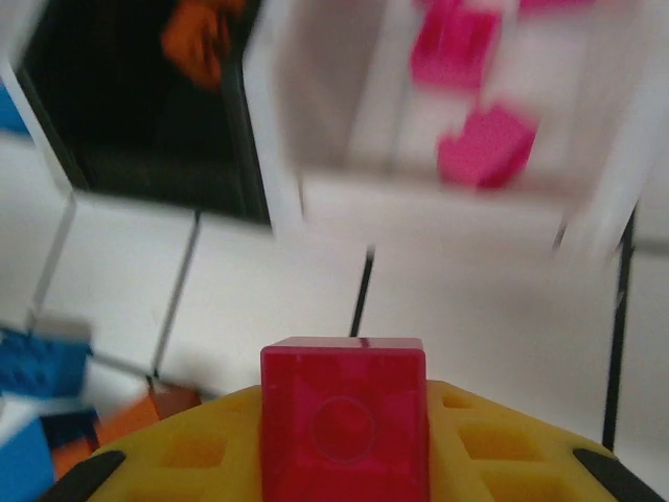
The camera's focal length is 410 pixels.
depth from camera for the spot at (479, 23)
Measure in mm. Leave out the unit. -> 174
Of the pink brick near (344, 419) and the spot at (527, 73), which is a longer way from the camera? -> spot at (527, 73)
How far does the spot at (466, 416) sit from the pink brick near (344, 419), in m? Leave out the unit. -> 0.021
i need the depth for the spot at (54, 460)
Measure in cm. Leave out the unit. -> 18.0
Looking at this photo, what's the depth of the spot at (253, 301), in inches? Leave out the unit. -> 8.0
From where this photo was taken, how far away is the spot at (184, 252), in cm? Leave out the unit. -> 22.4
